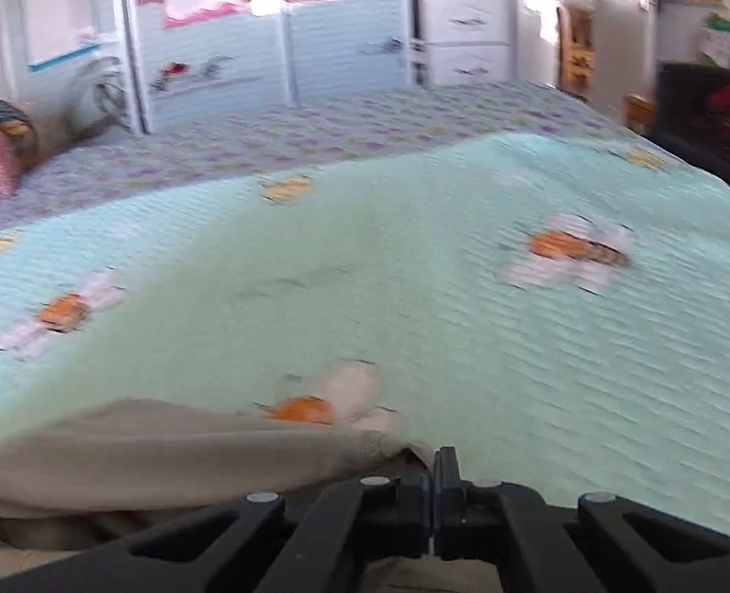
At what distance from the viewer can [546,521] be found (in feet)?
0.23

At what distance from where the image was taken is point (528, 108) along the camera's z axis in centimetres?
113.2

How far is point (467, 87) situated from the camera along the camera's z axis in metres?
1.42

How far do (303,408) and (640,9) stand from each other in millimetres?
2607

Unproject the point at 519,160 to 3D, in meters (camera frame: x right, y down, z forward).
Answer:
(0.233, -0.212, 0.759)

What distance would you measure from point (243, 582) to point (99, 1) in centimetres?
268.0

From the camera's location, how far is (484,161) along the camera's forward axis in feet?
2.53

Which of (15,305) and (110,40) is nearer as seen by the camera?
(15,305)

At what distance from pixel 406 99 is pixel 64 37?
1885 millimetres

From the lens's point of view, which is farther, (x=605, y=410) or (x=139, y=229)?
(x=139, y=229)

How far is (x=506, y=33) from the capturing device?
213.0cm

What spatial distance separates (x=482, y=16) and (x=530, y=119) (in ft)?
4.57

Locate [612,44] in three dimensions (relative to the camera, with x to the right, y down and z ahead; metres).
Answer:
(1.348, -1.469, 2.476)

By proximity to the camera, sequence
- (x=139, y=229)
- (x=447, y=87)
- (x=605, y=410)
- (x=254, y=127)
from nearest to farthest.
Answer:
1. (x=605, y=410)
2. (x=139, y=229)
3. (x=254, y=127)
4. (x=447, y=87)

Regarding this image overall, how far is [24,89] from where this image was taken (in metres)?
2.10

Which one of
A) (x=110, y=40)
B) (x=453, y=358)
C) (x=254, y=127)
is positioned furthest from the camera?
(x=110, y=40)

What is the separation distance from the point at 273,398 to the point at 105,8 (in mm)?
2447

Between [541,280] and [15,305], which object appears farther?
[15,305]

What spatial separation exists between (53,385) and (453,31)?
2.23 m

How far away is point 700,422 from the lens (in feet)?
0.94

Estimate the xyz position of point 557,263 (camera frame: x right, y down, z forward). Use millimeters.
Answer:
(187, -34, 487)

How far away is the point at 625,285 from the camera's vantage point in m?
0.44

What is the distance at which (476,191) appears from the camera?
0.68 meters
